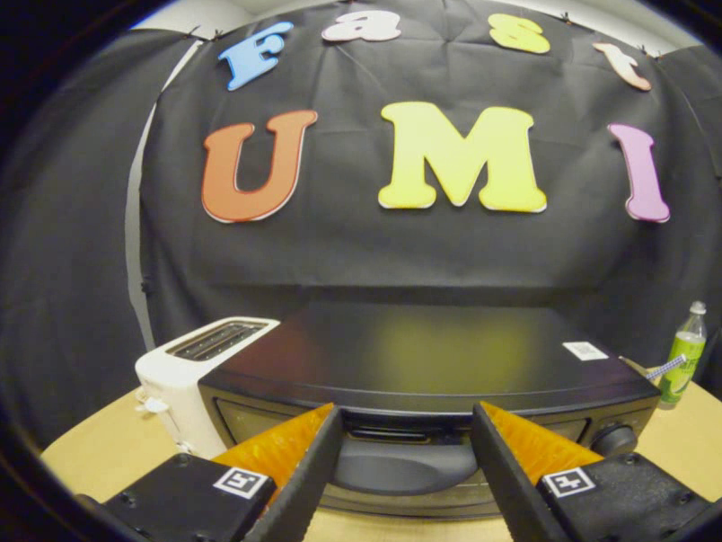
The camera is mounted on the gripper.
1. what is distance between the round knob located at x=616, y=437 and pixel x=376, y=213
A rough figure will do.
57 cm
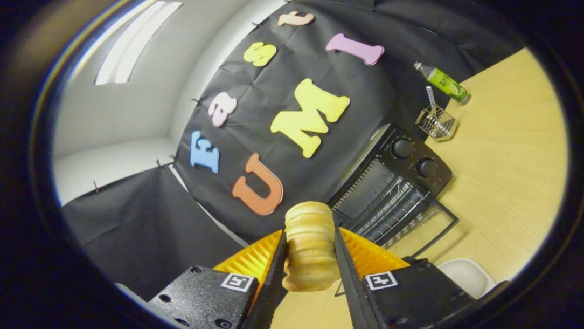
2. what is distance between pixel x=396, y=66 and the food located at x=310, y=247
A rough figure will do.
83 cm
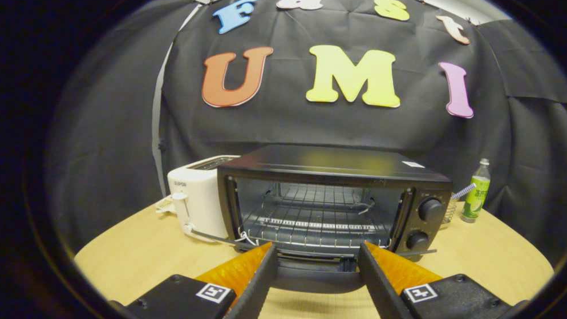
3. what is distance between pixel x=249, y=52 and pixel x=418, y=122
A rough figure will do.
71 cm
